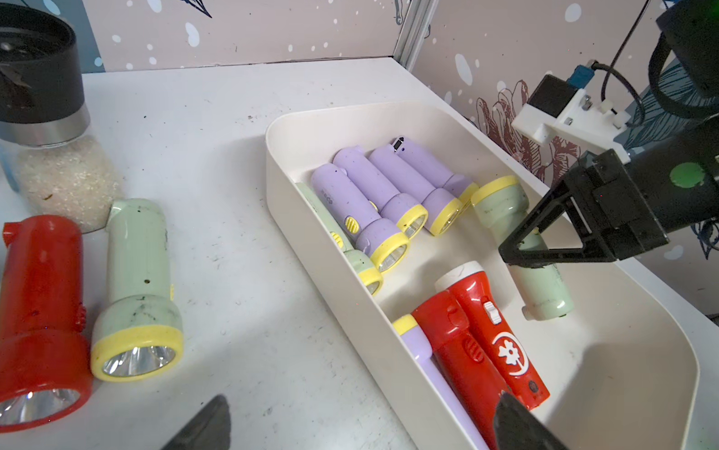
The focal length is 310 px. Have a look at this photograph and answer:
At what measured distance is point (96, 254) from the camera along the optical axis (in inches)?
9.25

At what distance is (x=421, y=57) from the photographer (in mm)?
712

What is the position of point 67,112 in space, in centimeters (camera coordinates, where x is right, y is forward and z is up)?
(-17.8, 18.9, 6.4)

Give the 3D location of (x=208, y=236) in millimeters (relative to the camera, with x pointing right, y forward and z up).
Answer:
(-134, 272, -10)

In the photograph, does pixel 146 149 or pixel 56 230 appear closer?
pixel 56 230

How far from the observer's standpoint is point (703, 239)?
463 millimetres

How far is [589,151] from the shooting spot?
0.798ft

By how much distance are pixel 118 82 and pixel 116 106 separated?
0.046 meters

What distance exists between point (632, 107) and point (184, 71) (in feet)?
2.164

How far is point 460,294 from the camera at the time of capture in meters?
0.263

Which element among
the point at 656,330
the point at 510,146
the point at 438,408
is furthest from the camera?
the point at 510,146

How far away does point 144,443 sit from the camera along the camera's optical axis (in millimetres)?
176

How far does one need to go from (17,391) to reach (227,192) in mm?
198

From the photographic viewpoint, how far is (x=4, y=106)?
168mm

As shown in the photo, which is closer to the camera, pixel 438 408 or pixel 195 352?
pixel 438 408

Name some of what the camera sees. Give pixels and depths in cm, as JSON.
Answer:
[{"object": "cream storage box", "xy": [351, 325], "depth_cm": 23.1}]

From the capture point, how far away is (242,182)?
32.5 cm

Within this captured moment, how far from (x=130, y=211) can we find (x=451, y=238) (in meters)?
0.313
